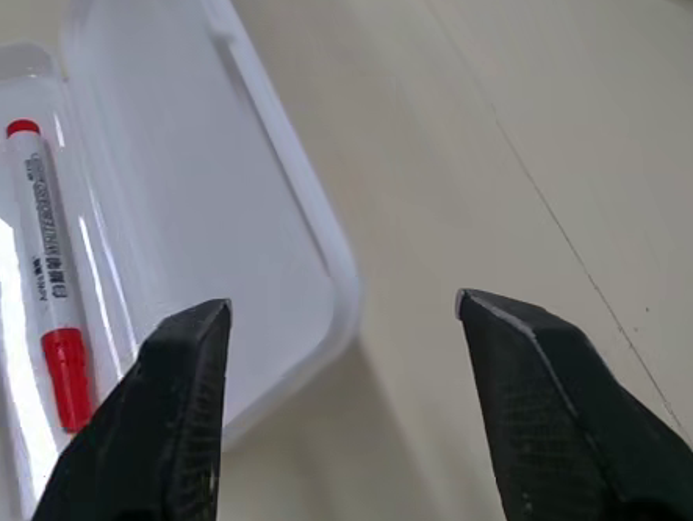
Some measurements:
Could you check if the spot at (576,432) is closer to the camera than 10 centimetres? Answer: Yes
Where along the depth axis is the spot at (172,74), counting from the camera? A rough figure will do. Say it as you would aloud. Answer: Nineteen centimetres
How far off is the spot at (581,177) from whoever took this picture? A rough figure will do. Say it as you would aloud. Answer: Thirty centimetres
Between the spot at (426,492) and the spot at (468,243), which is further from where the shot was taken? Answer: The spot at (468,243)
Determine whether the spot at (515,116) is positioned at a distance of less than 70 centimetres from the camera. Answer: Yes
